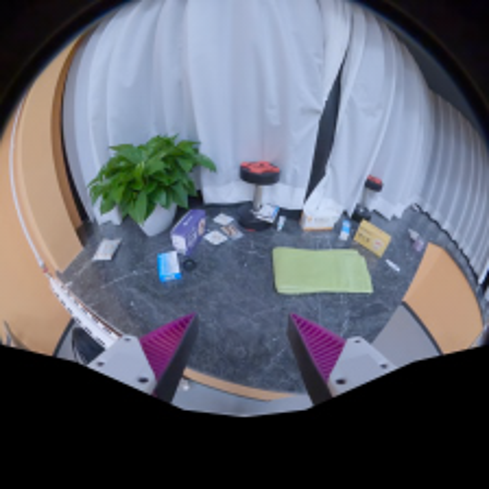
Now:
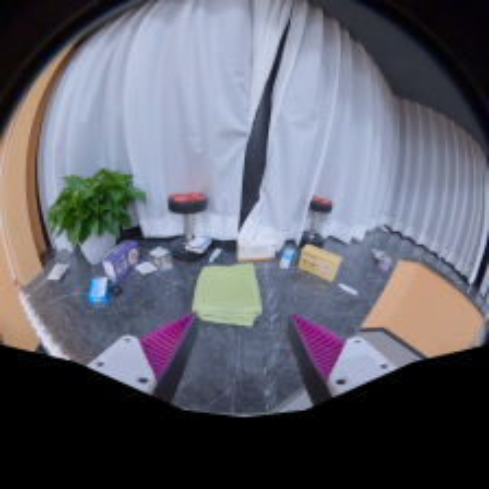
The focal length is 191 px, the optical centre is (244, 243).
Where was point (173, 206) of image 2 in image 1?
[247, 176]
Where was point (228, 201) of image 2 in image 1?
[298, 174]
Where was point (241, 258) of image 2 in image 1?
[306, 228]
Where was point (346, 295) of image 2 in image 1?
[391, 271]
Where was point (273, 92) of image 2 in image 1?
[343, 77]
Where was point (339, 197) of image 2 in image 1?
[387, 177]
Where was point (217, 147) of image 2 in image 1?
[296, 123]
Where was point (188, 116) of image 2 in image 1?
[267, 88]
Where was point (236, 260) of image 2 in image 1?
[301, 229]
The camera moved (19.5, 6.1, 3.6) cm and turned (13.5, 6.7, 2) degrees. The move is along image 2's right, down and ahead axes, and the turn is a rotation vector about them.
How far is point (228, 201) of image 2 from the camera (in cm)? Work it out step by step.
In image 1: (298, 174)
Lens distortion: too large to triangulate
Estimated depth ≈ 77.8 cm
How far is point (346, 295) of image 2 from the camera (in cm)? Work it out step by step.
In image 1: (391, 271)
Lens distortion: too large to triangulate
Estimated depth ≈ 65.9 cm
